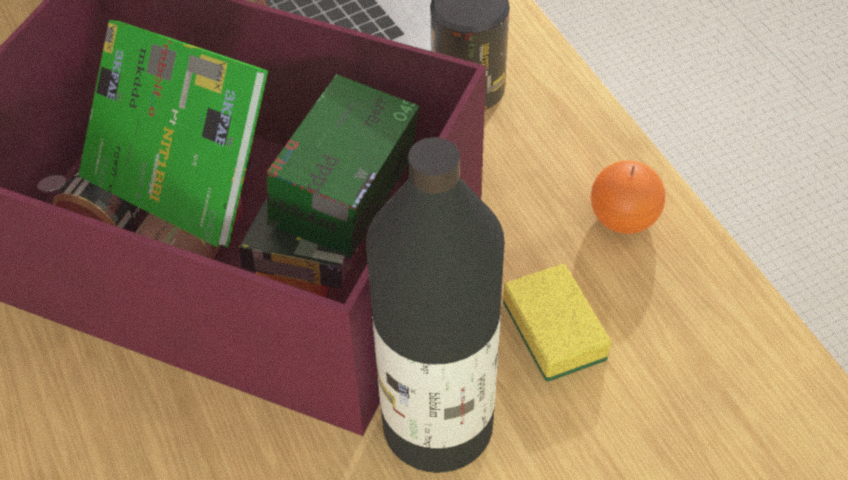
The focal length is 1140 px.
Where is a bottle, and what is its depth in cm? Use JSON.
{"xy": [436, 312], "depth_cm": 71.0}
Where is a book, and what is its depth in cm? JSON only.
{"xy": [172, 129], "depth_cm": 89.0}
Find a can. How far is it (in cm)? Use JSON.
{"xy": [474, 37], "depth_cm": 104.0}
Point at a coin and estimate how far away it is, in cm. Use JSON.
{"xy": [51, 183], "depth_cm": 99.6}
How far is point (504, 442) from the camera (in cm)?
89.4
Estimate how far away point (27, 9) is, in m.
1.229
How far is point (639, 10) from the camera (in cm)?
212.2
